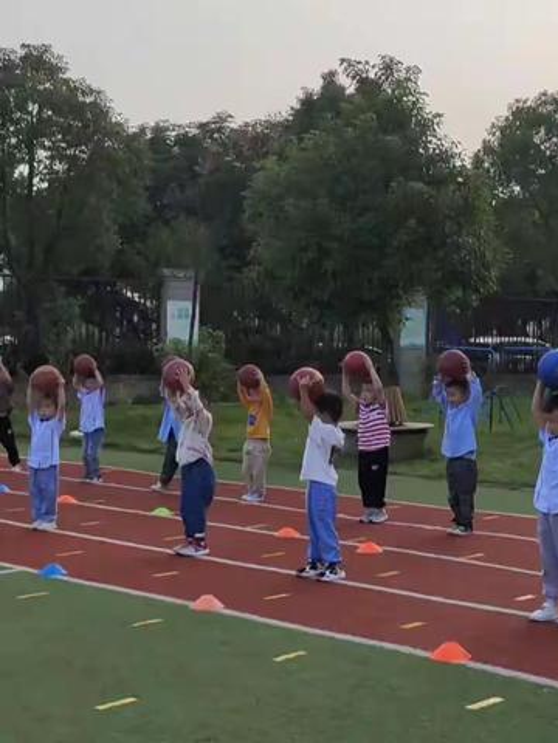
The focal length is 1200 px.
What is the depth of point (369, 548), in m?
10.070
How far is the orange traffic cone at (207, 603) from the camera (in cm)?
772.7
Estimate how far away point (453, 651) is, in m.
6.527
